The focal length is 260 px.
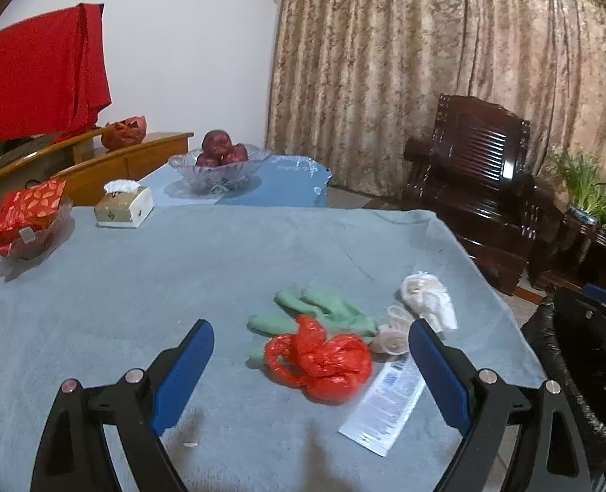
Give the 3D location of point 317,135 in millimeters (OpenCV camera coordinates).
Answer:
(129, -998, 2222)

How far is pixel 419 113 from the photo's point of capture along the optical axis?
5.598ft

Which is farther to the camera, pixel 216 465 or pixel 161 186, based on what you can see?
pixel 161 186

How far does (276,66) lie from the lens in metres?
2.12

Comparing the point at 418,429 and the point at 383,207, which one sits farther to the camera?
the point at 383,207

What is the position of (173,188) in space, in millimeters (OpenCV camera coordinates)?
(-357, -159, 653)

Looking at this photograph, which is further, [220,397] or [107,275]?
[107,275]

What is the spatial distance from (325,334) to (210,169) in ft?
1.53

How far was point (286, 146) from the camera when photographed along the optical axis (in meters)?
2.42

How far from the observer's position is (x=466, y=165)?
1.48m

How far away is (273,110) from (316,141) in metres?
0.57

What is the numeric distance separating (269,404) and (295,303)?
0.12 m

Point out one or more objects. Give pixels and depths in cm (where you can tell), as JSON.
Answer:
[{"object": "white crumpled tissue", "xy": [427, 297], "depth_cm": 27.5}, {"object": "red packet", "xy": [27, 225]}, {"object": "crumpled red plastic bag", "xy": [320, 360], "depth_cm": 18.8}, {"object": "flat white tube", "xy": [385, 405], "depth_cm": 19.1}, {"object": "blue-grey tablecloth", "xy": [160, 297], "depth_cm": 29.6}, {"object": "plant", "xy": [588, 195]}]

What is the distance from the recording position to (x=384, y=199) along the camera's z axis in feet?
6.91

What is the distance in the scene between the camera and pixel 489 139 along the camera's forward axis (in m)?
1.36

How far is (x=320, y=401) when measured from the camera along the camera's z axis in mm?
198

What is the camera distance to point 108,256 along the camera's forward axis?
36.2 centimetres

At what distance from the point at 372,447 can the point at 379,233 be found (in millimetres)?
353
